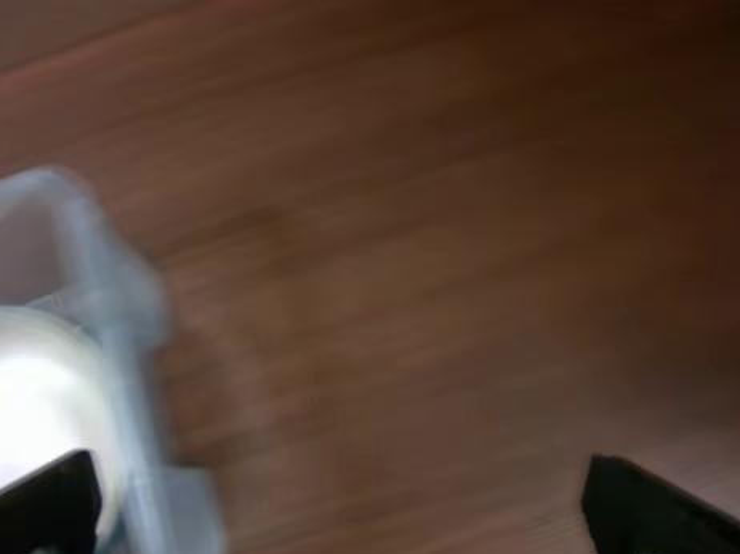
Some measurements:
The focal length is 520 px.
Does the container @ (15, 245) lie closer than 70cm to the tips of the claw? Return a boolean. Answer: true
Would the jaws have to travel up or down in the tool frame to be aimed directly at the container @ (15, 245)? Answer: down
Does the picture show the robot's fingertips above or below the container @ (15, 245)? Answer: below
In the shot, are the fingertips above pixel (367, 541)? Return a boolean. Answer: true
